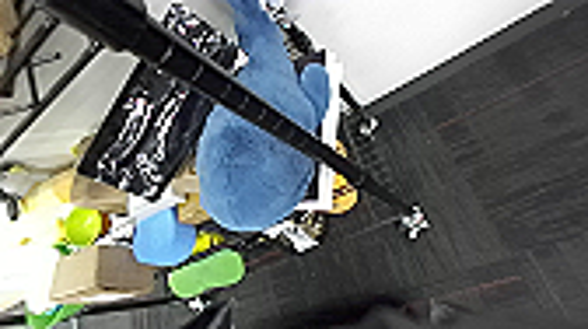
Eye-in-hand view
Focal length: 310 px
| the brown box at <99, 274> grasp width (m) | 0.10 |
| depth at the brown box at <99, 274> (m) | 0.60 |
